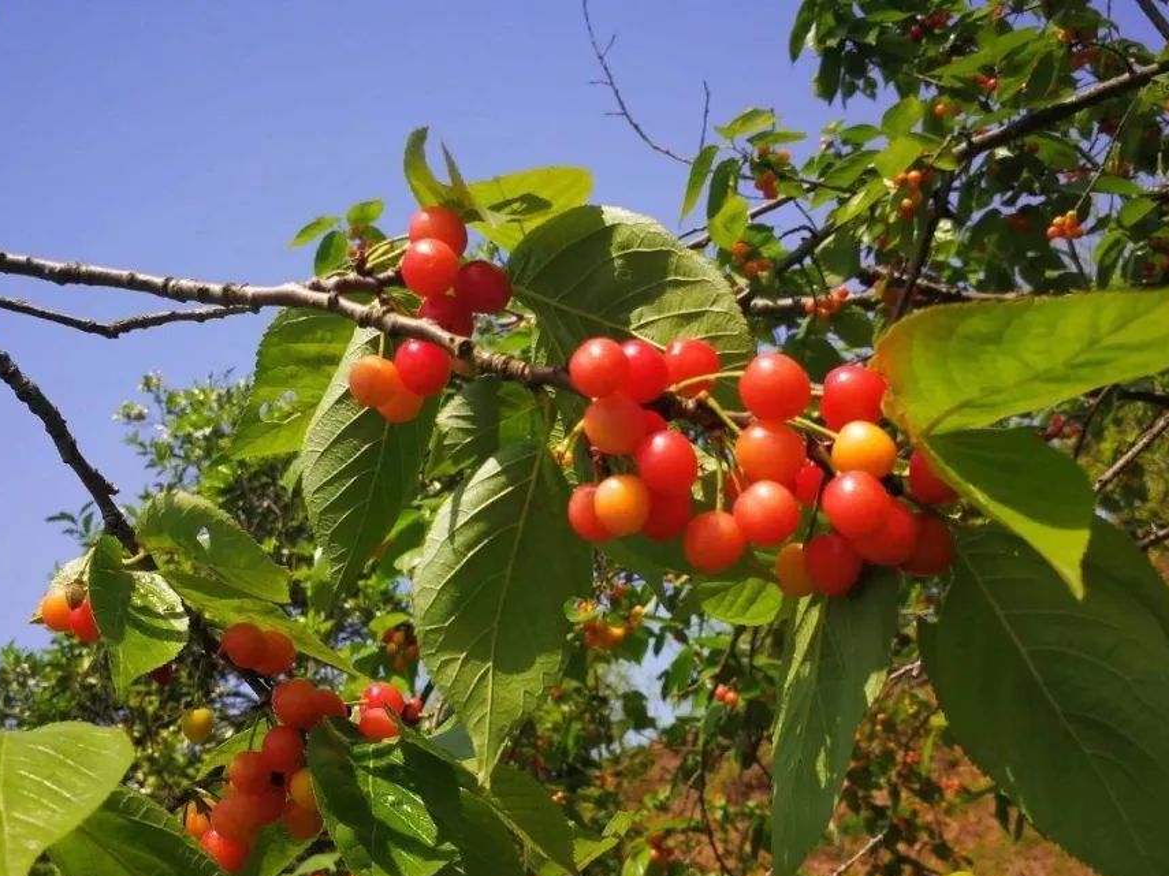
- Depth reading at the cluster of cherries seen at x=756, y=470, in millimetres? Format: JSON
- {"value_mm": 262}
- Compute the real length of the cluster of cherries seen at x=756, y=470. In millimetres, please. Format: JSON
- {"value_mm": 75}
- How far is the green leaf seen at x=1069, y=708 from me, looking through this camera, in millimetres? Format: JSON
- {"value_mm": 239}
